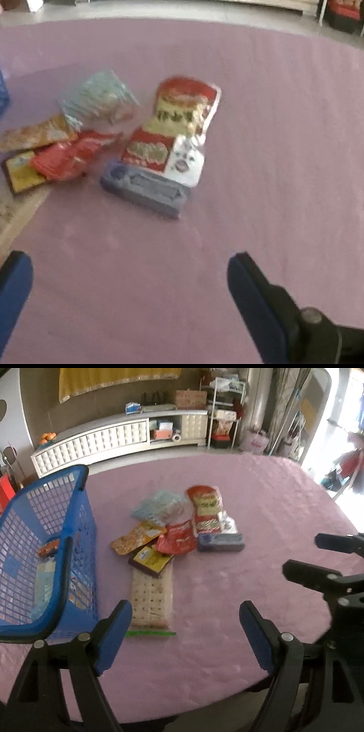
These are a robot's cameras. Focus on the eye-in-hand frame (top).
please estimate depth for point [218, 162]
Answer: About 30.2 centimetres.
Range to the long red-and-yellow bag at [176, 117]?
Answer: The long red-and-yellow bag at [176, 117] sits about 30.7 centimetres away.
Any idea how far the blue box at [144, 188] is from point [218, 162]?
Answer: approx 8.6 centimetres
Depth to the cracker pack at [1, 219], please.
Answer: It's about 24.0 centimetres away.
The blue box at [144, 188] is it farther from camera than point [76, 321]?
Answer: Yes
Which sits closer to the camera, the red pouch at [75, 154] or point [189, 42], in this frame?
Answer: The red pouch at [75, 154] is in front.
